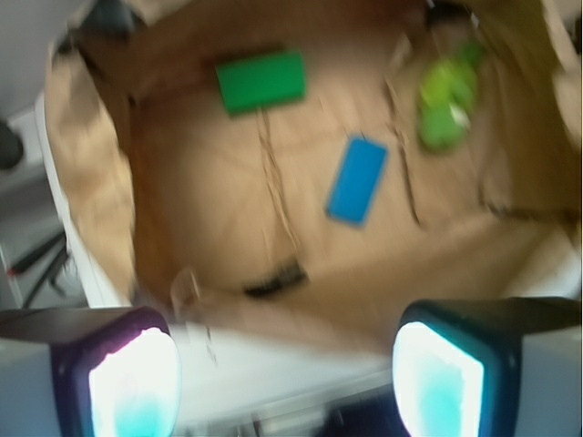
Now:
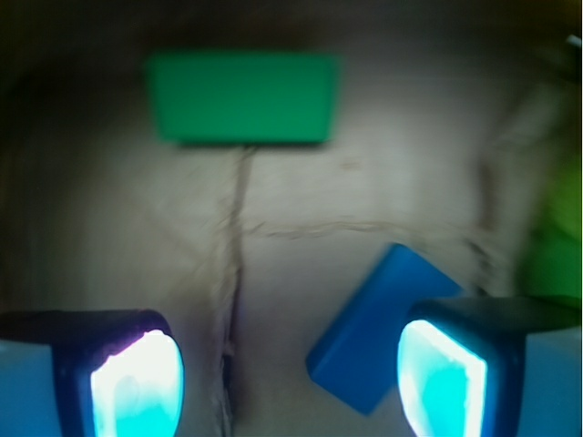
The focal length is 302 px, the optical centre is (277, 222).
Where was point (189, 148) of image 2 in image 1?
[235, 116]
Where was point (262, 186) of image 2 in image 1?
[277, 126]
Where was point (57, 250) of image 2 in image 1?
[177, 189]
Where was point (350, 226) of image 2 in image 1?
[327, 136]
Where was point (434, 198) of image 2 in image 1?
[365, 111]
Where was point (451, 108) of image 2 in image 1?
[362, 63]
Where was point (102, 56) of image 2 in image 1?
[178, 78]
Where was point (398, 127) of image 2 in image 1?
[338, 79]
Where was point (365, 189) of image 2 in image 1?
[329, 115]
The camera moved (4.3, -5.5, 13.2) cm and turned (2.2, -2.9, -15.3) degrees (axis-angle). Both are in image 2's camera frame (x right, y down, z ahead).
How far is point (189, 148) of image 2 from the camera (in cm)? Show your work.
Same point in image 1: (235, 116)
Lens distortion: small
Corrected for the turn = (235, 116) rotated by (-2.2, 2.9, 15.3) degrees = (278, 124)
Disparity in x = 278 - 189 = 89 px
Pixels from centre = 278 - 277 = 1 px
Depth = (focal length · move right - pixels from centre · move ahead) / disparity = (302 · 4.3 - 1 · 13.2) / 89 = (1298.6 - 13.2) / 89 = 1285.4 / 89 = 14.4 cm
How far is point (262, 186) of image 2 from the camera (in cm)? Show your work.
Same point in image 1: (277, 126)
Lens distortion: small
Corrected for the turn = (277, 126) rotated by (-2.2, 2.9, 15.3) degrees = (316, 144)
Disparity in x = 316 - 262 = 54 px
Pixels from centre = 316 - 277 = 39 px
Depth = (focal length · move right - pixels from centre · move ahead) / disparity = (302 · 4.3 - 39 · 13.2) / 54 = (1298.6 - 514.8) / 54 = 783.8 / 54 = 14.5 cm
